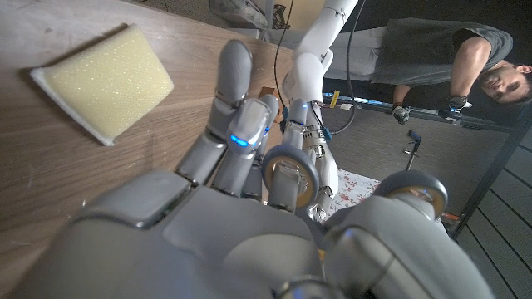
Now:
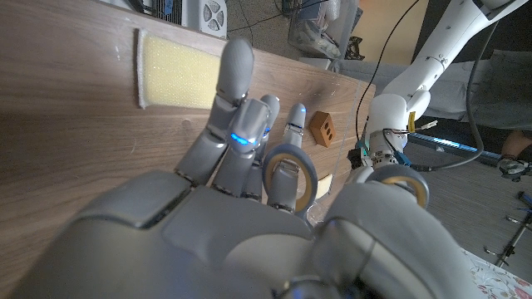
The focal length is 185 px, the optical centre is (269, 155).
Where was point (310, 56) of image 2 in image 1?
[237, 26]
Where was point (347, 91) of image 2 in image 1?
[286, 63]
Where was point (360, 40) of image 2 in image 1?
[283, 8]
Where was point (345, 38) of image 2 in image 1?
[270, 6]
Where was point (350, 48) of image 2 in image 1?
[276, 17]
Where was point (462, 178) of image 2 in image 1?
[375, 127]
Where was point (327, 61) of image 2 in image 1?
[257, 32]
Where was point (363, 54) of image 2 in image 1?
[288, 23]
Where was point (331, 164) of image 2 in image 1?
[280, 138]
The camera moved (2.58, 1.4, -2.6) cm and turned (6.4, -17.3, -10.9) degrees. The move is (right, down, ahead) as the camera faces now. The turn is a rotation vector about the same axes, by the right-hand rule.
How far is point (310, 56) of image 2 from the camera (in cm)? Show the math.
In image 1: (237, 26)
Lens distortion: small, but non-square pixels can throw off triangulation
Depth ~ 155.7 cm
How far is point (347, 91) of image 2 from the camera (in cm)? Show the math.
In image 1: (286, 63)
Lens distortion: small, but non-square pixels can throw off triangulation
Depth ~ 64.4 cm
